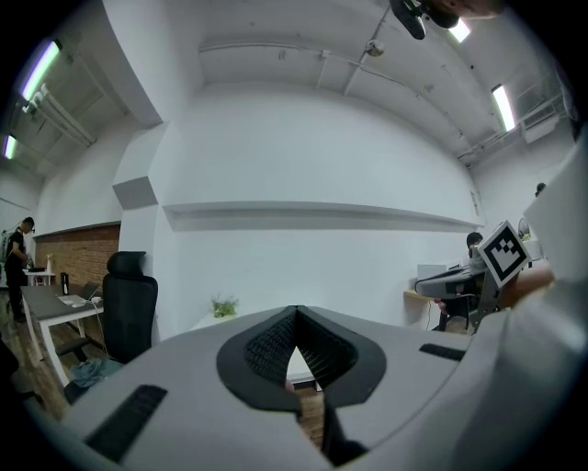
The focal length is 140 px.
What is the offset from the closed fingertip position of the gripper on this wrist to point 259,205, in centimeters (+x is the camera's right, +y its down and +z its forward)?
(-24.5, -26.0, 81.0)

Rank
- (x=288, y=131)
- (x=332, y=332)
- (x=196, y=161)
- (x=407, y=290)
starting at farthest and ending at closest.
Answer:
(x=407, y=290)
(x=288, y=131)
(x=196, y=161)
(x=332, y=332)

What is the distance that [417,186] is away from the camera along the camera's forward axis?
1106 millimetres

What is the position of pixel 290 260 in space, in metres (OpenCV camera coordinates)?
(-0.024, 0.178, 0.972)

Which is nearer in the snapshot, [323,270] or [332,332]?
[332,332]

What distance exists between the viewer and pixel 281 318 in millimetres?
93

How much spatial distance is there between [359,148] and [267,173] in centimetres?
84.7

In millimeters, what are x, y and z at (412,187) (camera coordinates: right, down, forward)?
(1164, -481, 1085)

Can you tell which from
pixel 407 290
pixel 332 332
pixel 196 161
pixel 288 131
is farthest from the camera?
pixel 407 290

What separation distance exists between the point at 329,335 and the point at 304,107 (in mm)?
1631

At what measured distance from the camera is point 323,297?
3.146ft

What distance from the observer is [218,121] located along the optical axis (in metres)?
0.904

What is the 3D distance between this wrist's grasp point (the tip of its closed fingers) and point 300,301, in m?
0.919

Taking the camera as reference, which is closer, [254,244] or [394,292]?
[254,244]

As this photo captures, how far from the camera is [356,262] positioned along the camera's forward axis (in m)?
1.047

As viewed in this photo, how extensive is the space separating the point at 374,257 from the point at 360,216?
1.211 feet

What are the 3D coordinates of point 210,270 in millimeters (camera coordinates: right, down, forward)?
(-581, 245, 869)

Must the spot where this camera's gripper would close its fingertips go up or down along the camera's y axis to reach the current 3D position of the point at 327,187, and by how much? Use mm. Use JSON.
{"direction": "up", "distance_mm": 394}

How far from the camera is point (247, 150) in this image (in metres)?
0.888

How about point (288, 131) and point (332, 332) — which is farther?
point (288, 131)

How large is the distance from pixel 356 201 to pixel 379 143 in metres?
0.792

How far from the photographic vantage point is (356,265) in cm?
104.3

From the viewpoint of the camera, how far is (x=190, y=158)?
0.814 meters

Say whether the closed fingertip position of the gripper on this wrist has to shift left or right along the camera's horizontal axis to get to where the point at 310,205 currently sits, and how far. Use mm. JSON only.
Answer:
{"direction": "right", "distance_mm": 110}

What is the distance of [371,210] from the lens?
1065 mm

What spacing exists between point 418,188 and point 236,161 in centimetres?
170.1

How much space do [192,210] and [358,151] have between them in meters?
1.425
